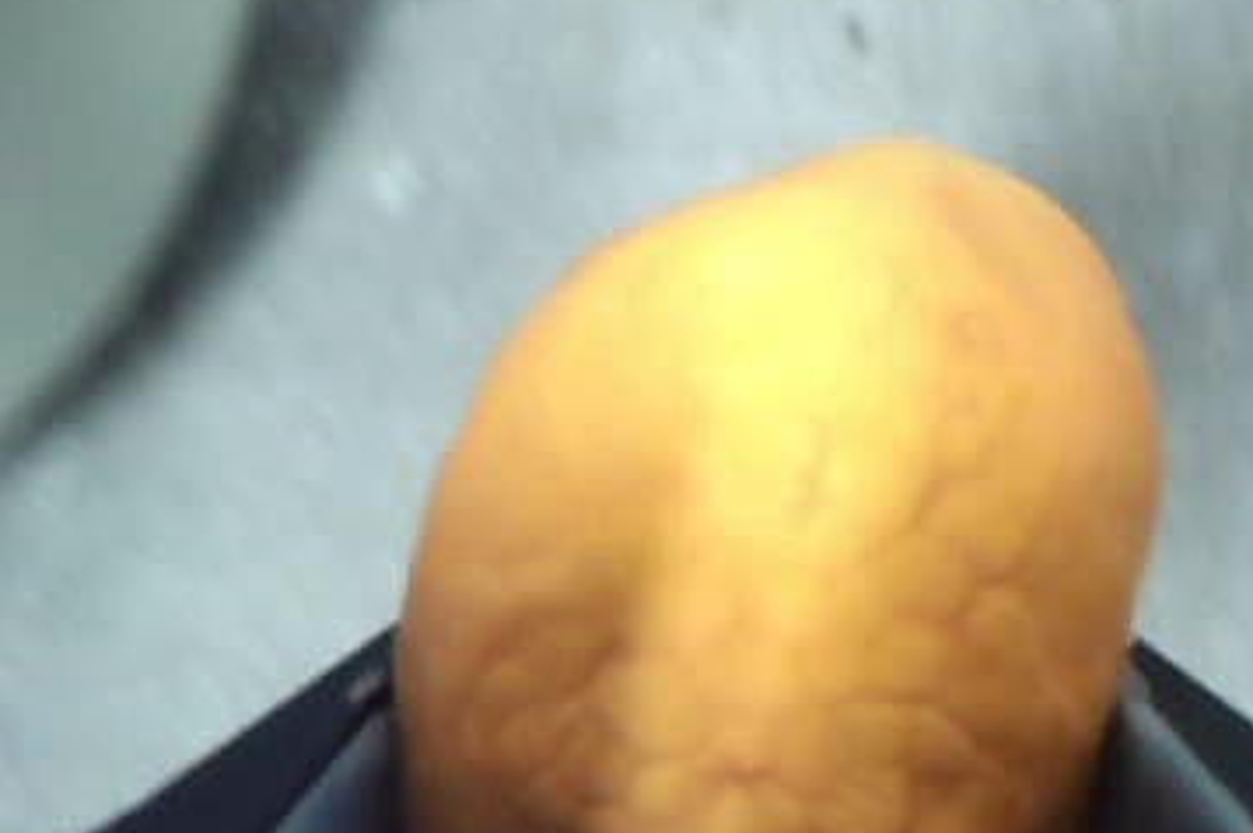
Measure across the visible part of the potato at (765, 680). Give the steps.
Actual span ~ 4.8 cm
Edge pixels: (405, 613), (1100, 744)
Span in the image = sqrt((1100 - 405)**2 + (744 - 613)**2) = 707 px
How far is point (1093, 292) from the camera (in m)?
0.12
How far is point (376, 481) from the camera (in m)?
0.28
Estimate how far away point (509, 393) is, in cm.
10.7
